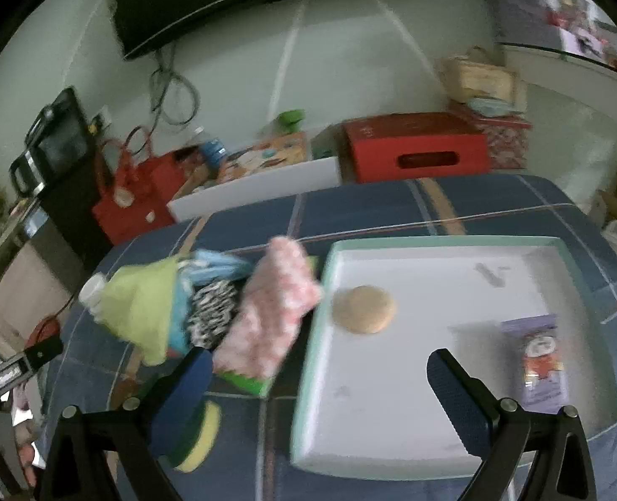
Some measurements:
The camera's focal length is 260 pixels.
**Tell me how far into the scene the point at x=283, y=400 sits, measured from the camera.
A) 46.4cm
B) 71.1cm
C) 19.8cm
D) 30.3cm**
C) 19.8cm

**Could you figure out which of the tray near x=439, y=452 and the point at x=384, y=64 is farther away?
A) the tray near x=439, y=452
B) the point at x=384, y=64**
B) the point at x=384, y=64

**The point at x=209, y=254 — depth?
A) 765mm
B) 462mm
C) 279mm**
C) 279mm

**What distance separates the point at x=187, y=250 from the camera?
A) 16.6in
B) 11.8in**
A) 16.6in

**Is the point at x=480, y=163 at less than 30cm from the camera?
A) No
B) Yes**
A) No

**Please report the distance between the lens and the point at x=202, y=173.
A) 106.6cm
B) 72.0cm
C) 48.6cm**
B) 72.0cm

